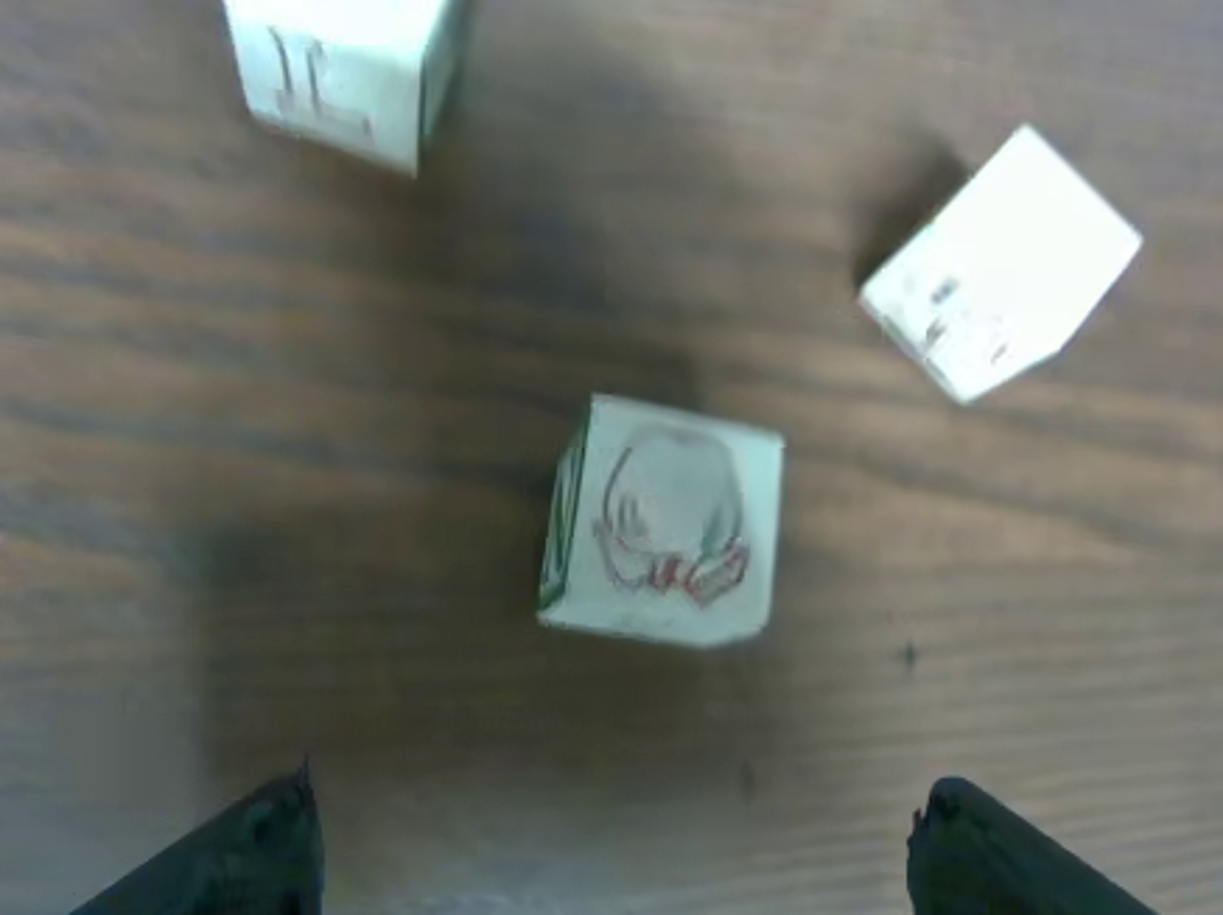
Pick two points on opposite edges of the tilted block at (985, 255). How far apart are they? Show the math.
Real size ≈ 3.1 cm
Opposite edges: (940, 210), (1067, 337)
Size in pixels = √((1067 - 940)² + (337 - 210)²) = 180 px
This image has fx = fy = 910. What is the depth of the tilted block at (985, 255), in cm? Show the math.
Depth = focal length · real size / size in pixels = 910 · 3.1 / 180 = 15.7 cm
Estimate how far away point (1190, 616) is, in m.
0.19
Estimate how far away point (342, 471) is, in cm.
15.0
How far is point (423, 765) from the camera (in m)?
0.14
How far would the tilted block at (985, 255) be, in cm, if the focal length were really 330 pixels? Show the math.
Depth = focal length · real size / size in pixels = 330 · 3.1 / 180 = 5.7 cm
